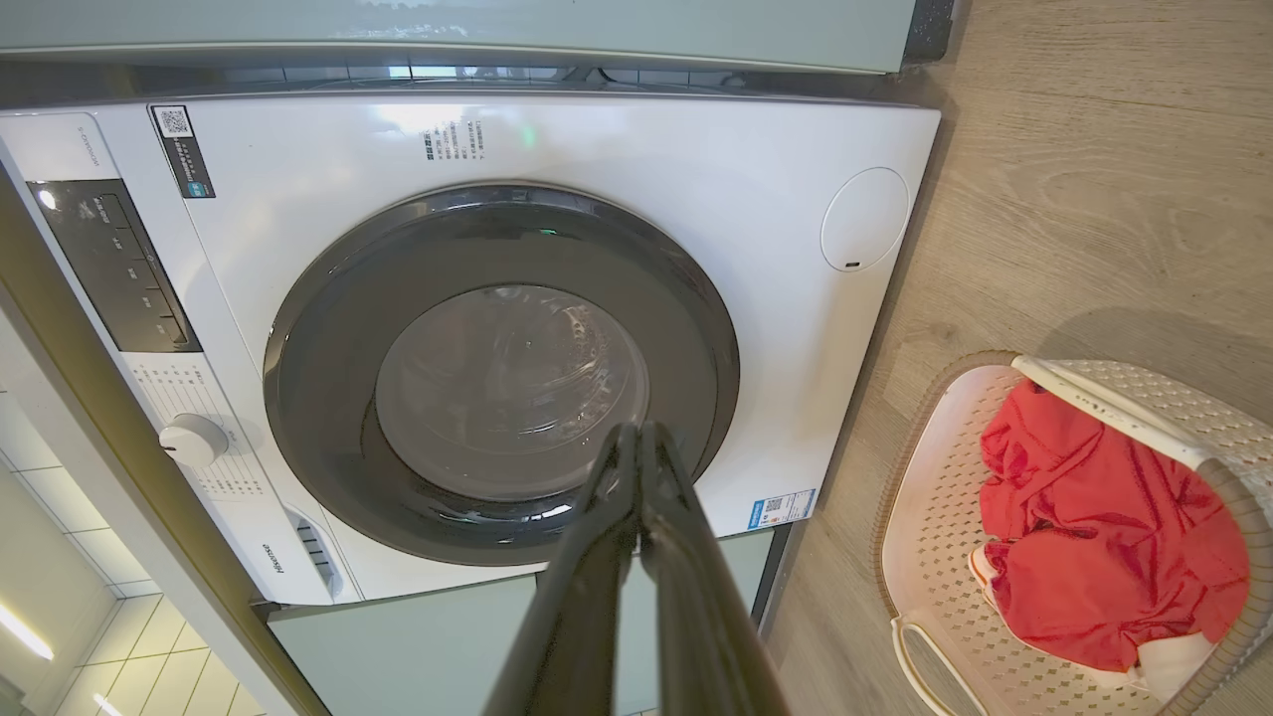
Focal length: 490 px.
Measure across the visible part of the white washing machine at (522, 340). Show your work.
Actual size ~ 81.0 cm
Edges: (115, 356), (872, 328)
Size in the image = sqrt((872 - 115)**2 + (356 - 328)**2) = 758 px
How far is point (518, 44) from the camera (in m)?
0.403
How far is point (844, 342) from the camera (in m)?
0.625
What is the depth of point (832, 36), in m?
0.454
